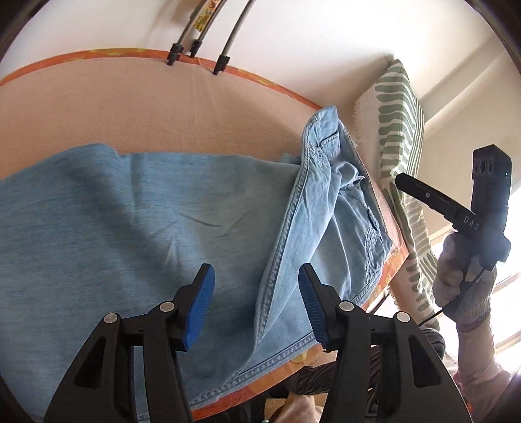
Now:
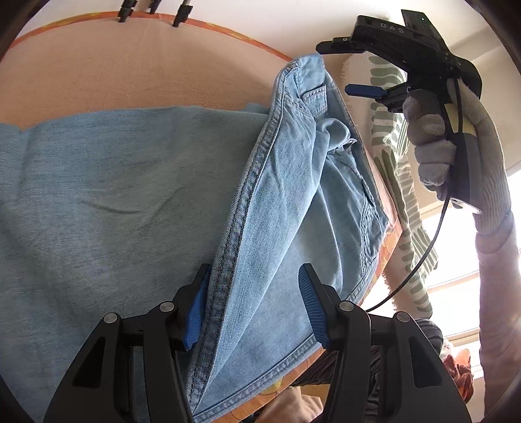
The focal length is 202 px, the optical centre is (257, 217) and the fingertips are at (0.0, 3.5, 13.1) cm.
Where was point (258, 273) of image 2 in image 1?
[295, 266]
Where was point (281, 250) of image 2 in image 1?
[308, 254]
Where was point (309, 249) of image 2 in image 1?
[326, 258]
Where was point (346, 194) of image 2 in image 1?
[354, 220]
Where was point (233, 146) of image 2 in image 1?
[278, 187]
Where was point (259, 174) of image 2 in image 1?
[296, 205]
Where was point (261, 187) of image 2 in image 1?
[298, 213]
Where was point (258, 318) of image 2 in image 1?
[294, 302]
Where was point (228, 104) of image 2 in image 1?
[267, 151]
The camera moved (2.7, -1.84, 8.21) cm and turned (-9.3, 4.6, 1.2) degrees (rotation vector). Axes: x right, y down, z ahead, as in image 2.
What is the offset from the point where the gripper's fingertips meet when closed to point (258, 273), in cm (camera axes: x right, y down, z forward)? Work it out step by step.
Match in image 1: (295, 266)
Lens distortion: small
Corrected for the turn = (295, 266) rotated by (9.3, -4.6, -1.2) degrees = (278, 231)
Parallax in y = 231 - 273 = -42 px
Pixels from centre = 231 - 217 = 14 px
Depth = (focal length · move down - pixels from centre · move ahead) / parallax = (202 · (-1.84) - 14 · 8.21) / (-42) = (-371.68 - 114.94) / (-42) = -486.62 / (-42) = 11.6 cm
Right of the camera = (x - centre x) · depth / focal length = (258 - 257) · 11.6 / 202 = 0.1 cm
Down from the camera = (y - centre y) · depth / focal length = (273 - 217) · 11.6 / 202 = 3.2 cm
From the fingertips = (right, down, depth) - fingertips = (0.1, 3.2, 11.6) - (0.0, 3.5, 13.1) = (0.1, -0.3, -1.5) cm
Between the fingers? yes
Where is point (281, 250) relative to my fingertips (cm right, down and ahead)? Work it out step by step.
Match in image 1: (308, 254)
Lens distortion: small
Corrected for the turn = (308, 254) rotated by (9.3, -4.6, -1.2) degrees = (291, 220)
Parallax in y = 220 - 250 = -30 px
Pixels from centre = 220 - 217 = 3 px
Depth = (focal length · move down - pixels from centre · move ahead) / parallax = (202 · (-1.84) - 3 · 8.21) / (-30) = (-371.68 - 24.63) / (-30) = -396.31 / (-30) = 13.2 cm
Right of the camera = (x - centre x) · depth / focal length = (281 - 257) · 13.2 / 202 = 1.6 cm
Down from the camera = (y - centre y) · depth / focal length = (250 - 217) · 13.2 / 202 = 2.2 cm
From the fingertips = (right, down, depth) - fingertips = (1.6, 2.2, 13.2) - (0.0, 3.5, 13.1) = (1.6, -1.3, 0.1) cm
Between the fingers? maybe
